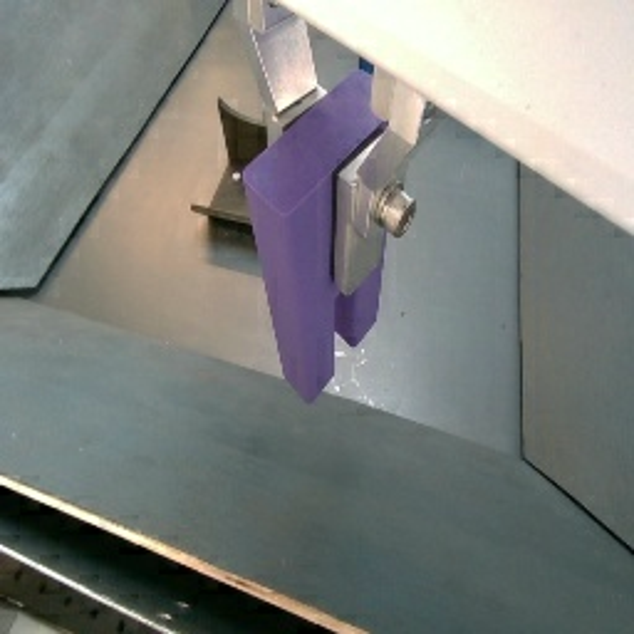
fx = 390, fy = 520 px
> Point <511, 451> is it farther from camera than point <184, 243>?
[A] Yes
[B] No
[B]
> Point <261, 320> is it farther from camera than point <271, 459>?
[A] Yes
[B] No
[A]
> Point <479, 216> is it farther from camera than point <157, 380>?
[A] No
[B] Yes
[B]
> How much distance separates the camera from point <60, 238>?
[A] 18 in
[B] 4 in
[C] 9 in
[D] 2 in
[A]
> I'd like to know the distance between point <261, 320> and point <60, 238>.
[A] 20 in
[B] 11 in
[B]
